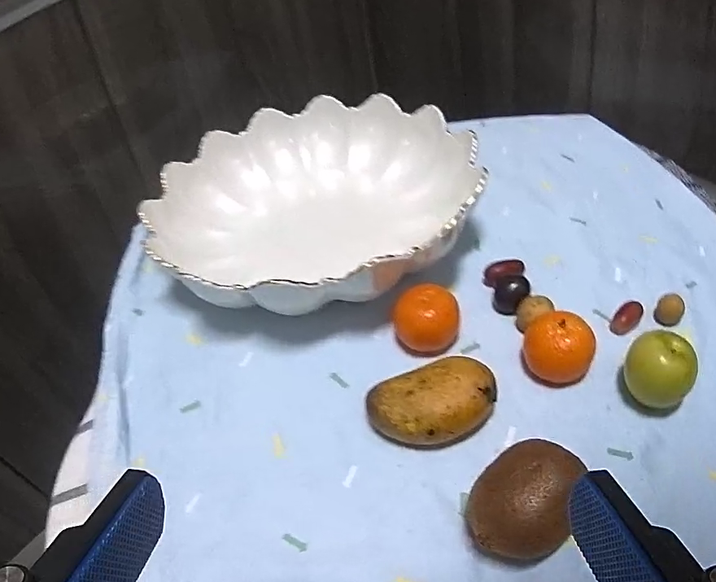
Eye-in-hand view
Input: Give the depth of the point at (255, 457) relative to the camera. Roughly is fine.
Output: 29 centimeters
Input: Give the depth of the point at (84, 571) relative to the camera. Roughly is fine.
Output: 7 centimeters
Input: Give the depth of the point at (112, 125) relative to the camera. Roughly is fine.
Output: 53 centimeters
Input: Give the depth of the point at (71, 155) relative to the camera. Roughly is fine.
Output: 50 centimeters
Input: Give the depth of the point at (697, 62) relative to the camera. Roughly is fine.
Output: 43 centimeters
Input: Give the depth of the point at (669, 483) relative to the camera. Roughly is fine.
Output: 23 centimeters
